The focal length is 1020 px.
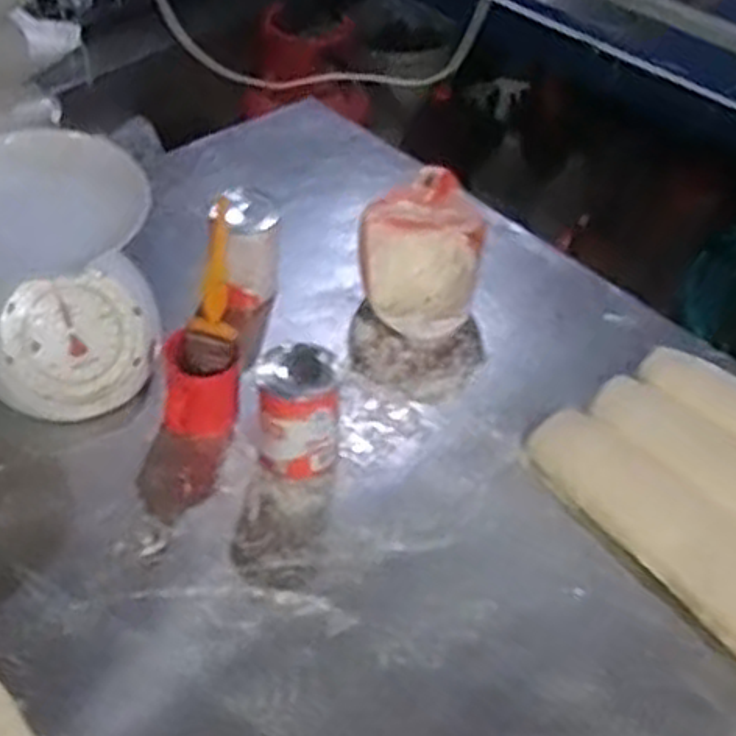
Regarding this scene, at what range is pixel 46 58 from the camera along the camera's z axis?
1.596 m

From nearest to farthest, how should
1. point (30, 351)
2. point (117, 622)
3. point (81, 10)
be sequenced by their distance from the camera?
point (117, 622)
point (30, 351)
point (81, 10)

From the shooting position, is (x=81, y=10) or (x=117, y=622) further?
(x=81, y=10)

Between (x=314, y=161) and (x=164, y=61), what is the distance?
865 mm

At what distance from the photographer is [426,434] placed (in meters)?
0.971

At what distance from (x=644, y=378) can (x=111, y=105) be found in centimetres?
137.2

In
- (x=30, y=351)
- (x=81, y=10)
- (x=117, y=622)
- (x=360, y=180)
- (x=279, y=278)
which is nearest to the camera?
(x=117, y=622)

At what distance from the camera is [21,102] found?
1.611 metres

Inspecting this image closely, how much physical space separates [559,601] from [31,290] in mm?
537

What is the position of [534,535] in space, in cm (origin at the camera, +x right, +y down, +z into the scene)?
(14.6, 14.7, 89.4)

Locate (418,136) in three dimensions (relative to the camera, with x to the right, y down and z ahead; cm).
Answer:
(12.2, -56.3, 256.2)

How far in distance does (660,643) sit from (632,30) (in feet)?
3.995

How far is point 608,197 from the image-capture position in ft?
7.169

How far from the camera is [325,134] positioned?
4.355ft

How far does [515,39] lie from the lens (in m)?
2.456

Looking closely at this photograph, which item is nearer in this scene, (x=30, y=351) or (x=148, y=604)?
(x=148, y=604)

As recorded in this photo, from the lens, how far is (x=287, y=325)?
107.9 cm

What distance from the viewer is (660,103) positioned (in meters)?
2.077

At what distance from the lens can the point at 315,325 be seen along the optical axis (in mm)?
1079

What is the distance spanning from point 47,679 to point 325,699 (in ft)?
0.714

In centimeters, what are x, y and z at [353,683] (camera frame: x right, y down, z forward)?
(-1.1, 24.6, 77.8)

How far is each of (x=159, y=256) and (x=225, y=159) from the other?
0.536ft
